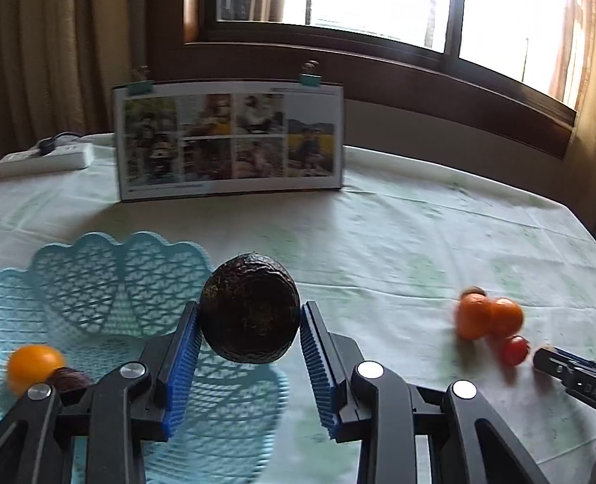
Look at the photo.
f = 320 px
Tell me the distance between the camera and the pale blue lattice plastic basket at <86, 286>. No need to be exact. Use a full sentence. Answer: The camera is separated from the pale blue lattice plastic basket at <86, 286> by 21 cm.
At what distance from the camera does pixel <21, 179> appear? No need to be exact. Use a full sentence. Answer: The distance from the camera to pixel <21, 179> is 37 cm.
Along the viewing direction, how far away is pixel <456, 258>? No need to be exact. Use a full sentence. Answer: The distance between the camera and pixel <456, 258> comes out to 35 cm.
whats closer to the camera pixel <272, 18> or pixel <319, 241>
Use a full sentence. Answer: In the depth comparison of pixel <272, 18> and pixel <319, 241>, the closer one is pixel <319, 241>.
